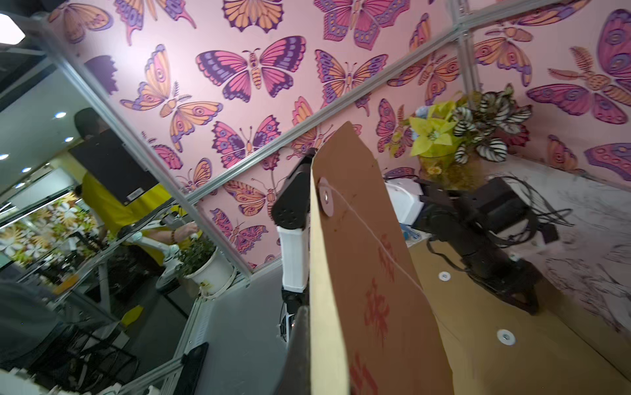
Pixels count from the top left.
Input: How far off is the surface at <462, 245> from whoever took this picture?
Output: 0.378 metres or so.
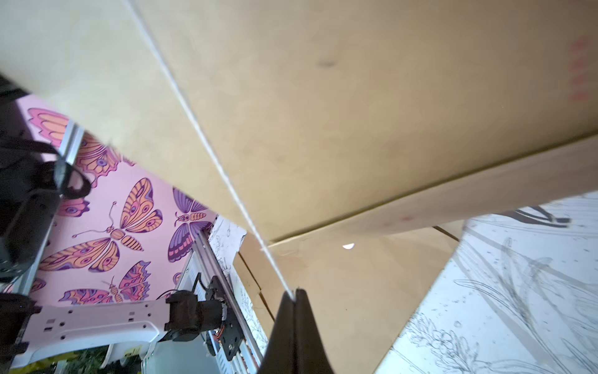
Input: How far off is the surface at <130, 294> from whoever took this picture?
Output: 0.718 metres or so.
